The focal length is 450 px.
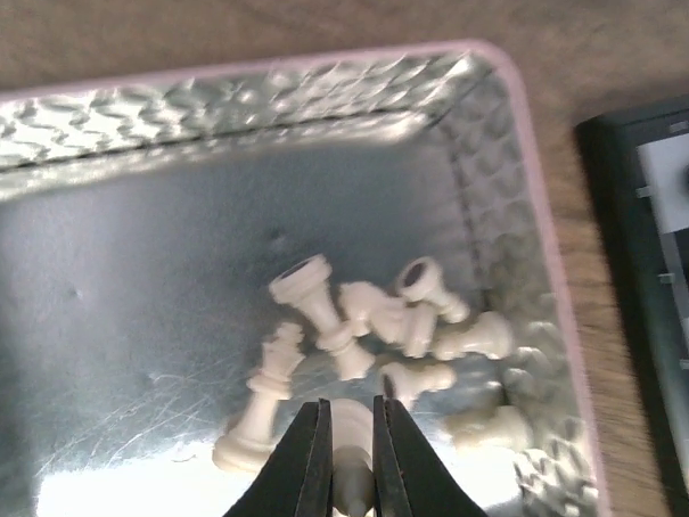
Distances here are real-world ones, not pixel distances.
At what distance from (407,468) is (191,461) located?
0.104 m

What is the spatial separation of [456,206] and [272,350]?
80 millimetres

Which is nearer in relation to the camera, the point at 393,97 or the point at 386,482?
the point at 386,482

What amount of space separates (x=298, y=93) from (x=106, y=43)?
0.242 feet

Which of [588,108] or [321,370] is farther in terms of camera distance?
[588,108]

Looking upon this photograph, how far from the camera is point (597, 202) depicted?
166 mm

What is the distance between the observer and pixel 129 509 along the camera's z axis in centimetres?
13.9

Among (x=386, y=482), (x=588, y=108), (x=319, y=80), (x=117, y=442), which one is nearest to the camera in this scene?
(x=386, y=482)

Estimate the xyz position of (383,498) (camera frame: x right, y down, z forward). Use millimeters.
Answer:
(5, 33, 60)

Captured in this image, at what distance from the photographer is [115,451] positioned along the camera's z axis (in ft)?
0.456

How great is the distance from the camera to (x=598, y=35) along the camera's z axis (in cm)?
17.5

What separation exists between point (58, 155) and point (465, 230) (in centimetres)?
13.3

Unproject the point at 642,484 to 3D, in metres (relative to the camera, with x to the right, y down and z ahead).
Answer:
(0.115, 0.087, 0.167)

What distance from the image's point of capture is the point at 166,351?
0.143 meters

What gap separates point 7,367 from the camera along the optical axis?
136 millimetres

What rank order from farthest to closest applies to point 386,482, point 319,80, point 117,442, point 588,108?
point 588,108 → point 117,442 → point 319,80 → point 386,482

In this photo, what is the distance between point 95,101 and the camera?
107 millimetres

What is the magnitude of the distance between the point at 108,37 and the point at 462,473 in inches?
7.51

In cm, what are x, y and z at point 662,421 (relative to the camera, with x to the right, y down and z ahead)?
(11.8, 6.1, 16.1)

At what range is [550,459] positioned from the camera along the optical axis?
133mm

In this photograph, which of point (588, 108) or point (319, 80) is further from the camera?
point (588, 108)

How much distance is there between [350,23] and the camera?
160 mm

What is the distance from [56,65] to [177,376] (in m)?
0.108
